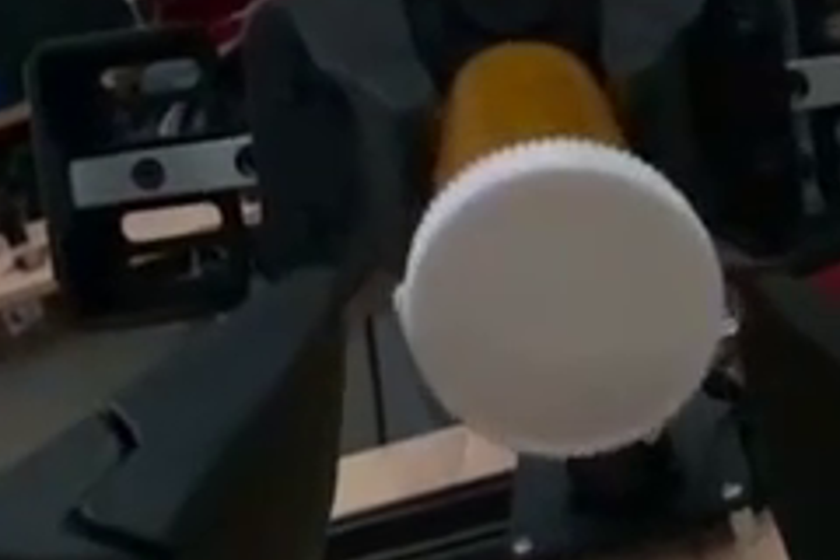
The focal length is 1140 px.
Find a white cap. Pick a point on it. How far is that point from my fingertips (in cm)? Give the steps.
Where the fingertips would meet: pixel (567, 335), depth ≈ 11.0 cm
White cap: pixel (554, 299), depth ≈ 9.0 cm
Ahead = object depth - fingertip depth = 9.0 - 11.0 = -2.0 cm
Right of the fingertips ≈ -0.3 cm
Down from the fingertips ≈ -0.6 cm
Total distance = √(ahead² + right² + down²) = √((-2.0)² + (-0.3)² + (-0.6)²) = 2.1 cm
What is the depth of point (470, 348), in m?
0.091
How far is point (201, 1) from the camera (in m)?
4.156
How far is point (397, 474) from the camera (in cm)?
71.9
